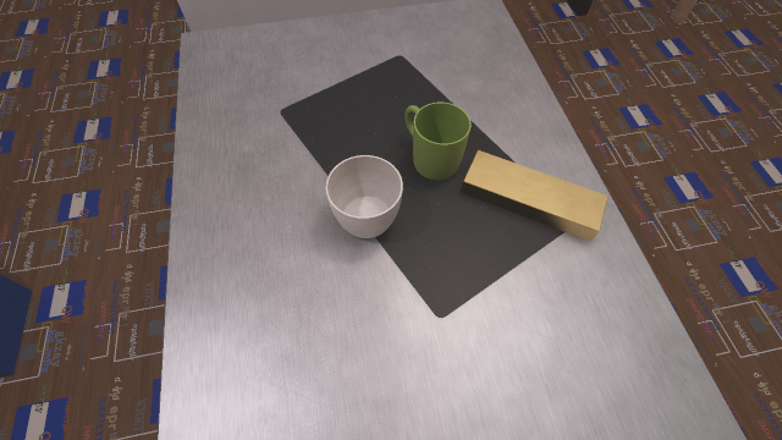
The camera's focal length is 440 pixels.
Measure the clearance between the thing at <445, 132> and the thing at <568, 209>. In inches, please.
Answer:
0.7
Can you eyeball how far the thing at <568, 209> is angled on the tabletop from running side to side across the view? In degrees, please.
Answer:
25
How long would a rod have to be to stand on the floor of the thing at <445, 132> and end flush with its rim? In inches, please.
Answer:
3.4
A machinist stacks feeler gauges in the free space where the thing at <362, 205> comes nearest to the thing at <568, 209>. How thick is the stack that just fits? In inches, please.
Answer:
4.0
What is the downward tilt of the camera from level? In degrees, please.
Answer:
59
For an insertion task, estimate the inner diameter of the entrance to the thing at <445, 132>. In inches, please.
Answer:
3.1
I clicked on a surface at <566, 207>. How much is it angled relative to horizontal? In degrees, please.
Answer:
0
